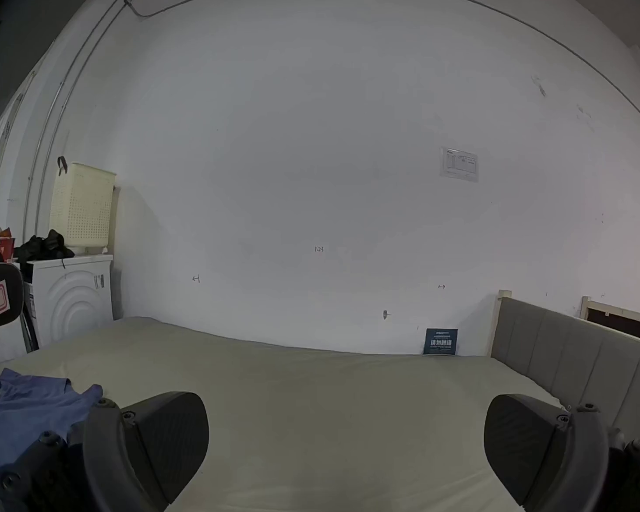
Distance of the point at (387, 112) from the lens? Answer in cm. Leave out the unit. 112.0
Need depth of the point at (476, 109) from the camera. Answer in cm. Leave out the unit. 107.1
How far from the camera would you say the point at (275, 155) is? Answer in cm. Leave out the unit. 117.2
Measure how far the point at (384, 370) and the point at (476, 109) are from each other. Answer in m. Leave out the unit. 1.467
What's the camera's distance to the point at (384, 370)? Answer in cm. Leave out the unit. 89.8
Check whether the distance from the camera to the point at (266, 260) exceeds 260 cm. no
